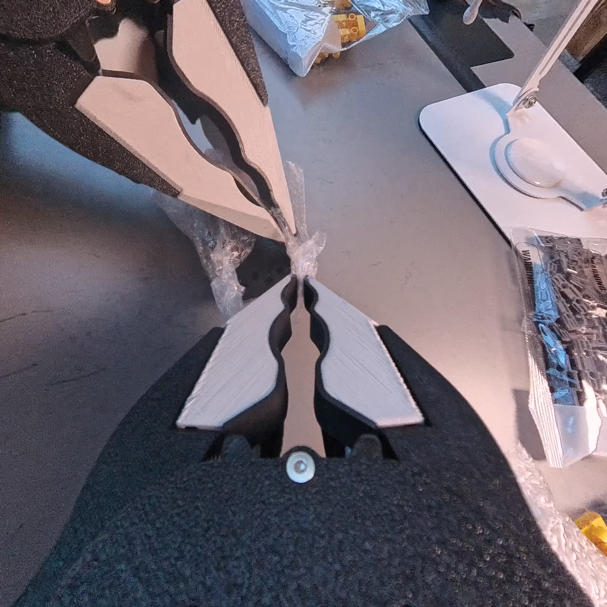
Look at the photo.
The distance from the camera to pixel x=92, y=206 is 0.203m.
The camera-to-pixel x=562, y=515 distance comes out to 0.149m.
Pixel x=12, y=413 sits 0.156m from the camera.
